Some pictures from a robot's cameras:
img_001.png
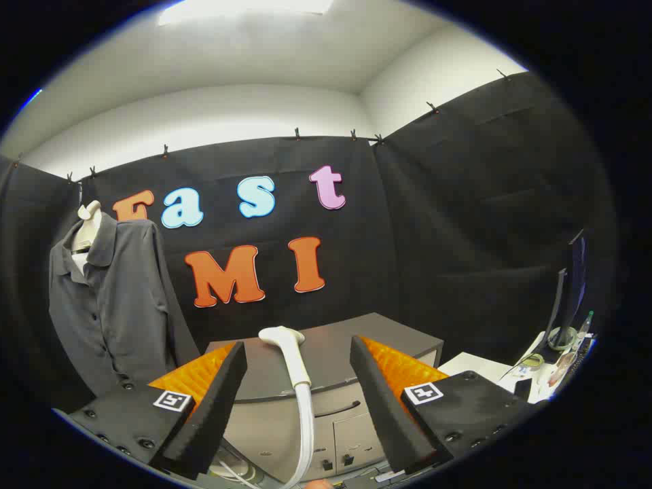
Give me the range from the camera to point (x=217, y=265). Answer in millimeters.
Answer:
Roughly 1047 millimetres
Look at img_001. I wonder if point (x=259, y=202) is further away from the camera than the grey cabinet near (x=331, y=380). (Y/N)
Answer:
Y
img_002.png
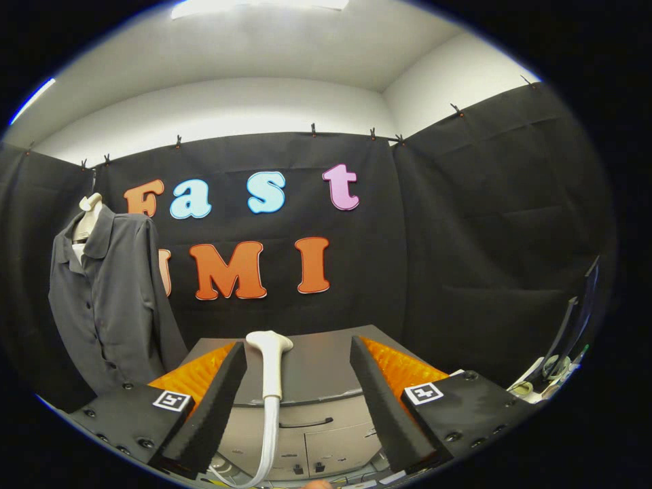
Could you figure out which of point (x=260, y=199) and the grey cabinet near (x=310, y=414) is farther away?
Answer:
Point (x=260, y=199)
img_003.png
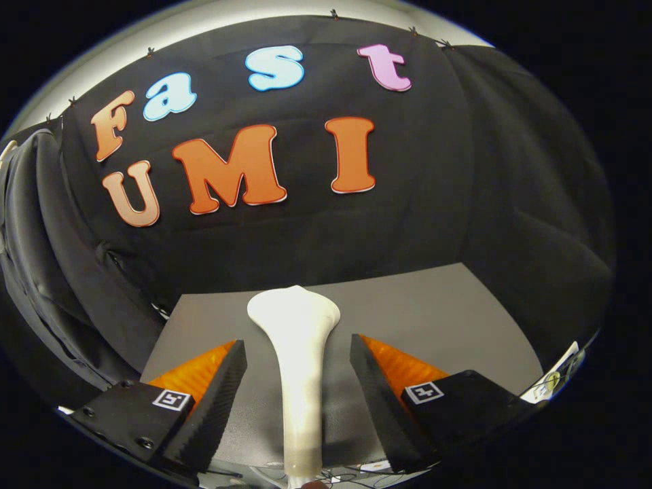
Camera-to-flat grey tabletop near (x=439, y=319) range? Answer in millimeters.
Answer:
Roughly 293 millimetres
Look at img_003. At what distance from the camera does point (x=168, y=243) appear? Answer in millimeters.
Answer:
Roughly 798 millimetres
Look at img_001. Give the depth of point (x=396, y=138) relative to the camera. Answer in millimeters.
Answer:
Roughly 1250 millimetres
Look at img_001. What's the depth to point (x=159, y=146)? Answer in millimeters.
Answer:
Roughly 1024 millimetres
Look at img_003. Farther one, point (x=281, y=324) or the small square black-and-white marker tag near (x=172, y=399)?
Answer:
Point (x=281, y=324)
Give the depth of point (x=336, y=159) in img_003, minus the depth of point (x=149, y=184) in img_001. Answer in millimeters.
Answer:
-168 millimetres
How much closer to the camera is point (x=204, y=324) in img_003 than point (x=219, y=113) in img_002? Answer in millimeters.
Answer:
861 millimetres
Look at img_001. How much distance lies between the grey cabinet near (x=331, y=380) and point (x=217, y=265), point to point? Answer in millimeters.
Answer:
Roughly 915 millimetres
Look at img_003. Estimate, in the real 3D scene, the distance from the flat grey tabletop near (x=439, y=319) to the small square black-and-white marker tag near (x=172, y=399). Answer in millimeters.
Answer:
Roughly 344 millimetres
